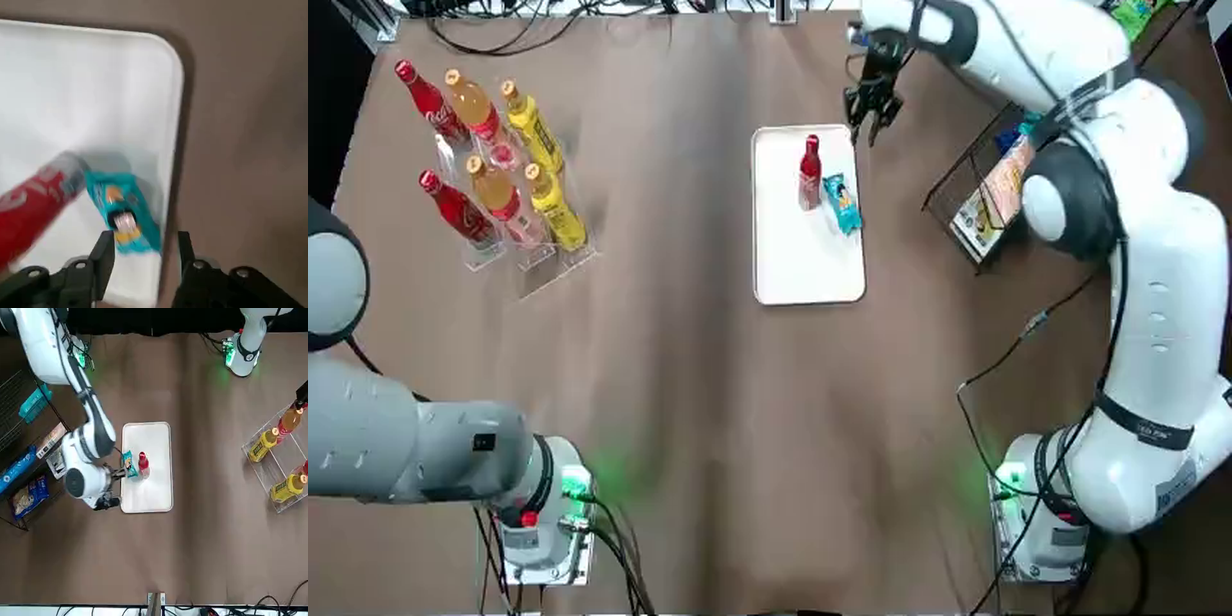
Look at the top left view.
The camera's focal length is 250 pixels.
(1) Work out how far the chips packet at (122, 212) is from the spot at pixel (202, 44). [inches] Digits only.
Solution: 6.6
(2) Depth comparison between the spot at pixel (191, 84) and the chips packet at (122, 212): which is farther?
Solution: chips packet at (122, 212)
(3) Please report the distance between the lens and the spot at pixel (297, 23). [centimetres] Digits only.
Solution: 17.5
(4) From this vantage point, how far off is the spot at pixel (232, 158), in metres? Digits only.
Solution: 0.231
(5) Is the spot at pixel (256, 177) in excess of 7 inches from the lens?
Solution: Yes.
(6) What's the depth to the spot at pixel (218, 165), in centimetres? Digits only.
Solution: 23.8
